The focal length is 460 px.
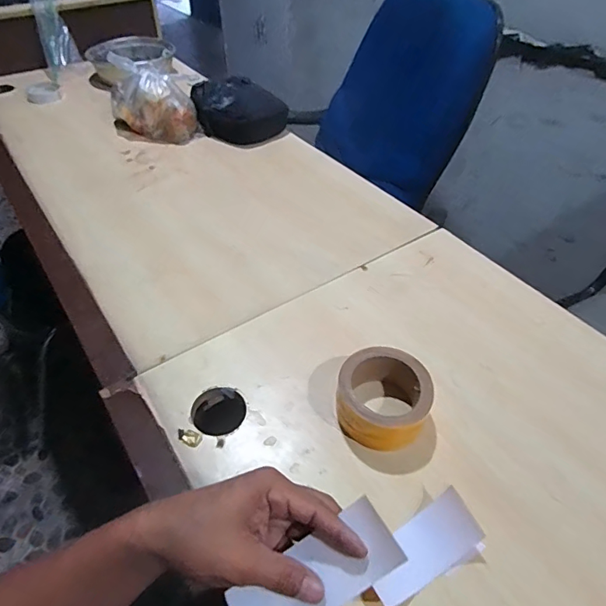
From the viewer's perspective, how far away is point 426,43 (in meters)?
1.17

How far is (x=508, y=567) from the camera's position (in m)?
0.42

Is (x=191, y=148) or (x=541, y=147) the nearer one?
(x=191, y=148)

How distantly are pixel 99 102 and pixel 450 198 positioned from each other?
3.813 ft

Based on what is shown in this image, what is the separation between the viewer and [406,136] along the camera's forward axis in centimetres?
121.6

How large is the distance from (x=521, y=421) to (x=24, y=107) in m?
1.34

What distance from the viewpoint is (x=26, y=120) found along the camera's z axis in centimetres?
113.8

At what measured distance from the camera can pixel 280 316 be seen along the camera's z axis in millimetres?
631

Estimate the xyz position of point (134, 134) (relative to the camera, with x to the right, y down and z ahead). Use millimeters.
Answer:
(-385, -384, 1040)

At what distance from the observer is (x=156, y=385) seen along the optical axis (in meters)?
0.55

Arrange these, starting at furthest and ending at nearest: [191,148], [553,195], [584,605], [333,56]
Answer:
[333,56] → [553,195] → [191,148] → [584,605]

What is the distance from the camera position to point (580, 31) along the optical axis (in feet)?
3.97

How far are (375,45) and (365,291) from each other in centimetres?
97.9

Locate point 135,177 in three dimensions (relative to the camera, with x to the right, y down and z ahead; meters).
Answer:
(-0.338, -0.252, 0.916)

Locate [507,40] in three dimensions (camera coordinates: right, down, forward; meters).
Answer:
(0.589, -0.755, 1.328)

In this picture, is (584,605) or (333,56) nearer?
(584,605)

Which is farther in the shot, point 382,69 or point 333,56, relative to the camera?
point 333,56

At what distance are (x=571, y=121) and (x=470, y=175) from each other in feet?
1.08

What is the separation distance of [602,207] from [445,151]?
0.54 metres

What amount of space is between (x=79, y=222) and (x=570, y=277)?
1.33 metres

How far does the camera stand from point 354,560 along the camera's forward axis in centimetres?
32.7

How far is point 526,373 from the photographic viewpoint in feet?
1.89

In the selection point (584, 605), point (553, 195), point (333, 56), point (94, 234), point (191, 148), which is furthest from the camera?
point (333, 56)
